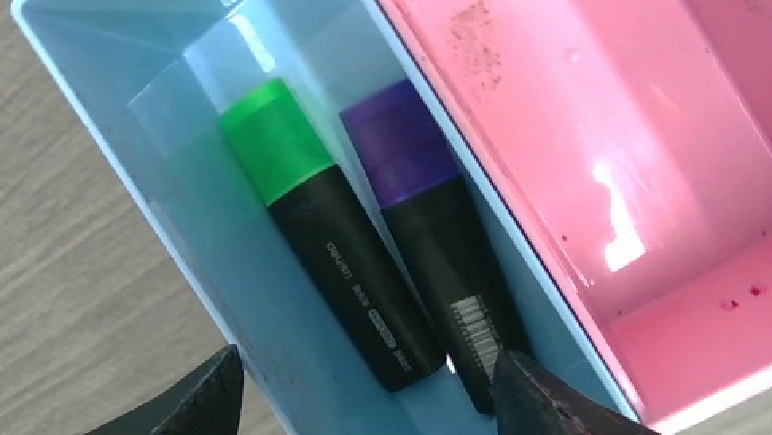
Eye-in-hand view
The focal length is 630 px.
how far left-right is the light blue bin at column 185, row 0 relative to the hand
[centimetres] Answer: Left: 5.5 cm
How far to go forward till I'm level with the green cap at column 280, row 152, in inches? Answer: 2.8 in
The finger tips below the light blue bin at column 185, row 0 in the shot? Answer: Yes
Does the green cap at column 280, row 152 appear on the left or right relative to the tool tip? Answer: Left
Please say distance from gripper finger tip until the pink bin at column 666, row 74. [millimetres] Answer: 123 mm
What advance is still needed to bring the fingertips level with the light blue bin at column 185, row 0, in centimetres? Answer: 9.8 cm
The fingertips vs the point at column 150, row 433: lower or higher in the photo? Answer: Higher
